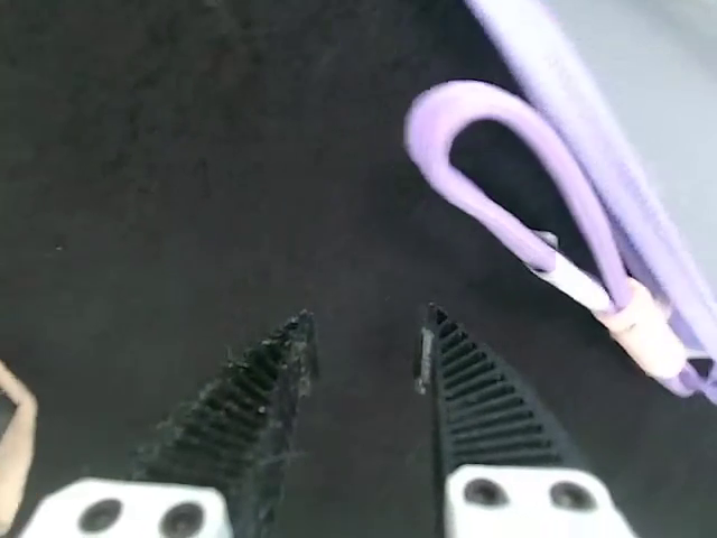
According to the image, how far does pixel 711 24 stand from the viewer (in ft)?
0.472

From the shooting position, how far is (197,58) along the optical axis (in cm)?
13.8

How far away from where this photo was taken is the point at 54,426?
0.186 metres

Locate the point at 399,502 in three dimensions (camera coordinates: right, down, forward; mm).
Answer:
(20, 102, 218)

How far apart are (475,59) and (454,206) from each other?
0.142 ft

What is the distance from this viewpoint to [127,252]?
160 millimetres

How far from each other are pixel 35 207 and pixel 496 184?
14.0 cm

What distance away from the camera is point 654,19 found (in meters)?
0.143

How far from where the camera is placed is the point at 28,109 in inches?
5.52

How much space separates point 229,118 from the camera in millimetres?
145

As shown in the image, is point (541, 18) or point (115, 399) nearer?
point (541, 18)

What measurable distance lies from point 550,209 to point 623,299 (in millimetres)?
39

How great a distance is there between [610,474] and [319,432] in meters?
0.129

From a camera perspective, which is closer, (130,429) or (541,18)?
(541,18)

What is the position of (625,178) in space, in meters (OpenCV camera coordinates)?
(0.084, -0.026, 0.156)

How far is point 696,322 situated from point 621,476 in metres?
0.084

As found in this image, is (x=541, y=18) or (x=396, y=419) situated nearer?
(x=541, y=18)

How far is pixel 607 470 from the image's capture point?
21.9 centimetres

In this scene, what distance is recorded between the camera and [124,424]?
0.188 meters

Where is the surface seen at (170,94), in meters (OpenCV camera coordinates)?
(-0.050, -0.047, 0.141)

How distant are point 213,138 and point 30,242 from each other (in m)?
0.066
